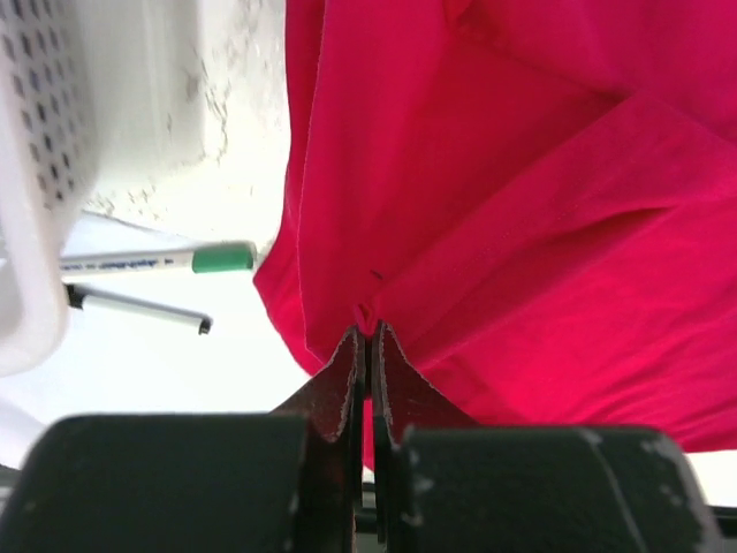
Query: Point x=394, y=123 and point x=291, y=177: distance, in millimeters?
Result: 57 mm
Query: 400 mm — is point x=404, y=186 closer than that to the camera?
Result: yes
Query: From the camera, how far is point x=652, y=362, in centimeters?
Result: 28.6 cm
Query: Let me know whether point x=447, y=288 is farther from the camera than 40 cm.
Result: no
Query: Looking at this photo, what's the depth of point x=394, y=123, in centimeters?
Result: 19.8 cm
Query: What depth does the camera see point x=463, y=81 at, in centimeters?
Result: 20.2 cm
